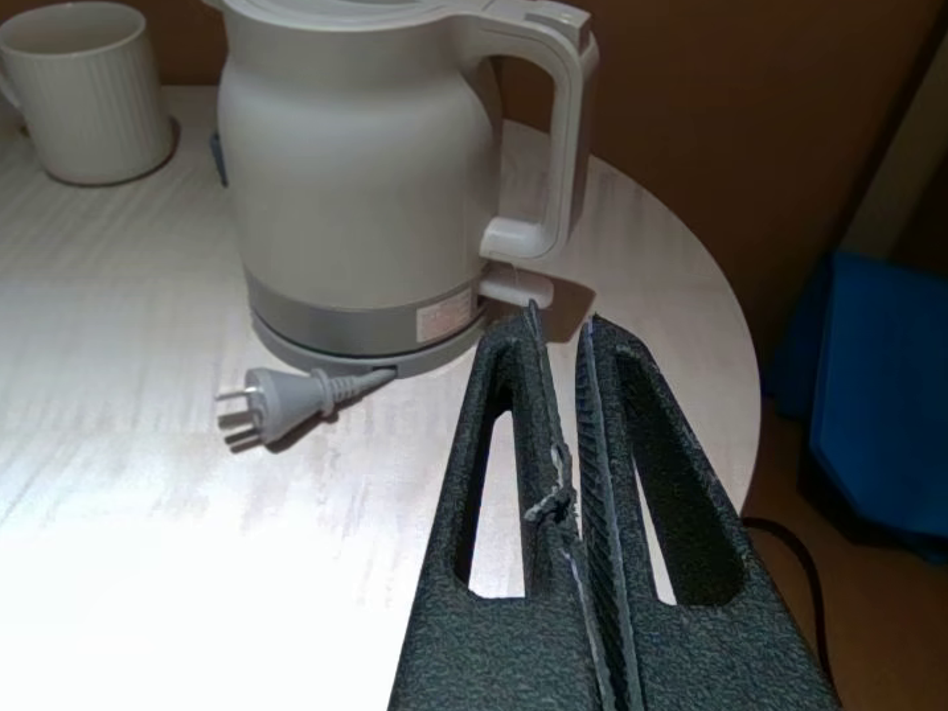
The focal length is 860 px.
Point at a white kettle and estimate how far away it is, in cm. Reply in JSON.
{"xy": [374, 144], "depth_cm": 36.1}
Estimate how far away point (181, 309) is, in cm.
49.0
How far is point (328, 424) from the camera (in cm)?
42.4
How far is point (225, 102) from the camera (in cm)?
39.1
